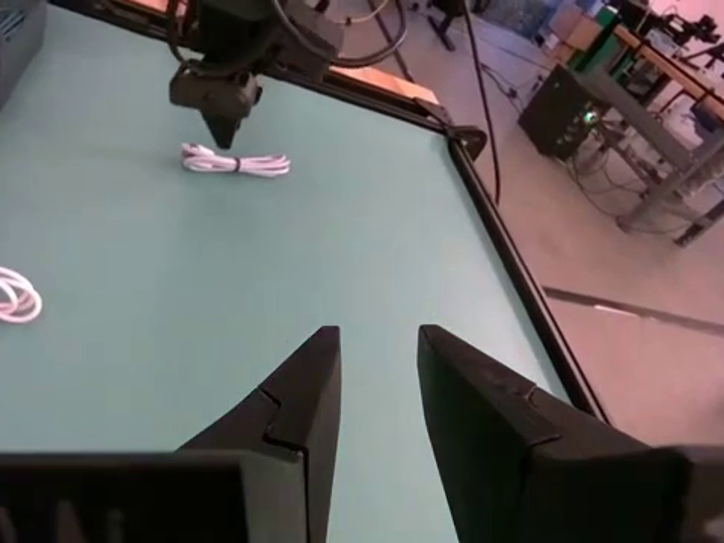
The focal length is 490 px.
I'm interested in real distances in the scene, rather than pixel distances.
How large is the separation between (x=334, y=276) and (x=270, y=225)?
74mm

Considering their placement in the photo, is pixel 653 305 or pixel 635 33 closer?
pixel 653 305

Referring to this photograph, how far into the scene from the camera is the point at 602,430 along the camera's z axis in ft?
0.21

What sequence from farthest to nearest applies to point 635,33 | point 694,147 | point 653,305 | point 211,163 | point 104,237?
point 635,33 → point 694,147 → point 653,305 → point 211,163 → point 104,237

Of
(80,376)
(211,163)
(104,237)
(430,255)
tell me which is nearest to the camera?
(80,376)

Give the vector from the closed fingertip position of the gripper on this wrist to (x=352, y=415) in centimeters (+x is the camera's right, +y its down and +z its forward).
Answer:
(-1.4, 8.2, 22.9)

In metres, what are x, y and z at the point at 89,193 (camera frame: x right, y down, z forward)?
(-0.213, -0.061, 0.372)

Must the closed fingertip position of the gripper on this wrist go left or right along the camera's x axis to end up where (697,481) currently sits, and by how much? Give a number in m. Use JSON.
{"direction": "right", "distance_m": 0.018}

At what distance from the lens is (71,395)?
0.875 feet

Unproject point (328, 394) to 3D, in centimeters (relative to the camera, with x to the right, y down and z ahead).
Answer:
(-0.5, 1.9, 7.7)

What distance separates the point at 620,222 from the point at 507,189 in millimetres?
854

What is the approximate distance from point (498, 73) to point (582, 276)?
234.4cm

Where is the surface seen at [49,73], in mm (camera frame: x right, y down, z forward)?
(-298, -189, 449)

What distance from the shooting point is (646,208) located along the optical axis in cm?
301.5

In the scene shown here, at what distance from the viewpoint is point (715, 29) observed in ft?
10.39

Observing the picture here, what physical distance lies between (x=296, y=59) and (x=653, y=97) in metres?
3.76

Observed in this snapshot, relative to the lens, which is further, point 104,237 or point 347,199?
point 347,199

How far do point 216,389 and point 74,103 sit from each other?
315 millimetres

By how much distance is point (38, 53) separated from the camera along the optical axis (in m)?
0.46

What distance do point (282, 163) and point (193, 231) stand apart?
0.14 metres

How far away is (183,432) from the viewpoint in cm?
28.1

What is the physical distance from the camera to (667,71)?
117.34 inches

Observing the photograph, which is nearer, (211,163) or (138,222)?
(138,222)

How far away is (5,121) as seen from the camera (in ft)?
1.26

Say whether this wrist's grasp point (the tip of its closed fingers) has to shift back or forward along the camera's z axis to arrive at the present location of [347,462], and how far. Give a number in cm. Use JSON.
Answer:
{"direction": "forward", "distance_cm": 20.4}

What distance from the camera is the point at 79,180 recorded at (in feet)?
1.24

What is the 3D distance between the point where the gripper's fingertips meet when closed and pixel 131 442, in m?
0.22
